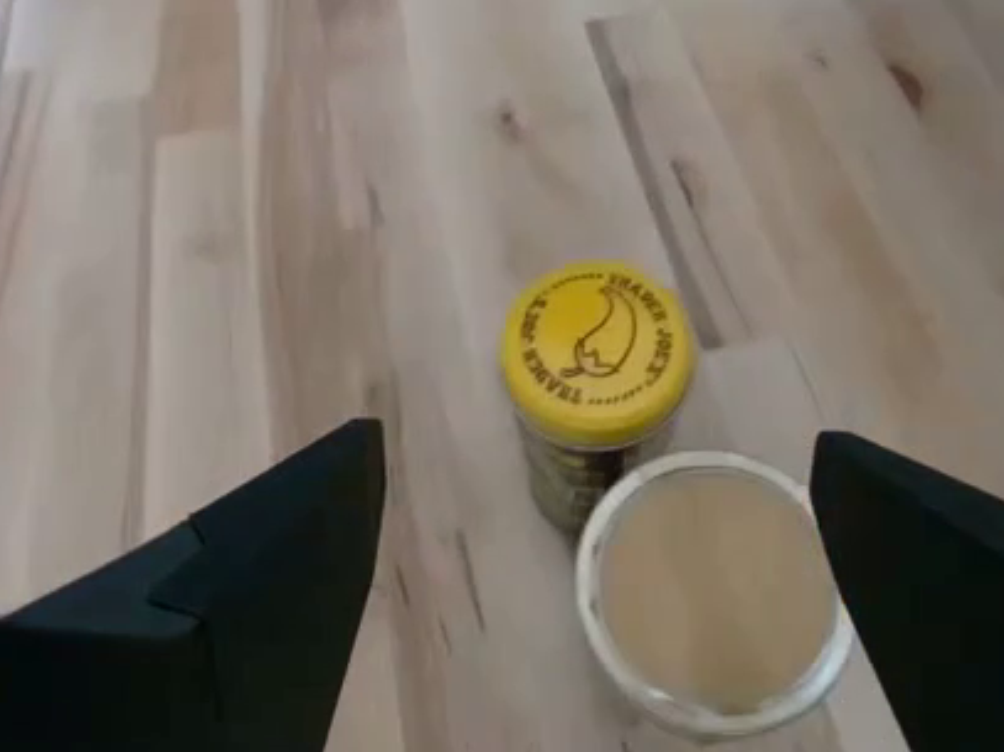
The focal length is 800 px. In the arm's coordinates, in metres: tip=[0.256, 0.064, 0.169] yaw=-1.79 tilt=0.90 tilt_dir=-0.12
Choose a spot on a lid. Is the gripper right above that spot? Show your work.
Lid: pixel (600, 351)
Where the gripper would land: (616, 575)
Gap right in the image ≈ -0.002 m
Gap up in the image ≈ 0.054 m
Image right, in the arm's axes = (cos(yaw), sin(yaw)) = (cos(-1.79), sin(-1.79)) = (-0.217, -0.976)
Image up, in the arm's axes = (-sin(yaw), cos(yaw)) = (0.976, -0.217)
Move = gap right · image right + gap up · image up = -0.002 · (-0.217, -0.976) + 0.054 · (0.976, -0.217) = (0.053, -0.010) m
New position = tip + move = (0.256, 0.064) + (0.053, -0.010) = (0.309, 0.054) m
Distance to move = √(0.053² + (-0.010)²) = 0.054 m
Lined up (within 0.02 m)? 0.054 ≥ 0.02, so no
